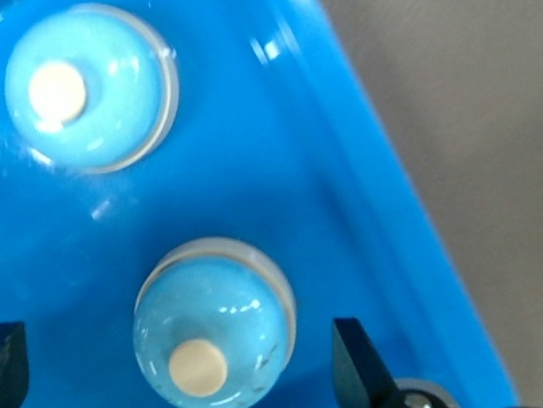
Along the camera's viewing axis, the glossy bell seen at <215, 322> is 17.3 cm out.
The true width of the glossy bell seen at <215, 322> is 5.8 cm.
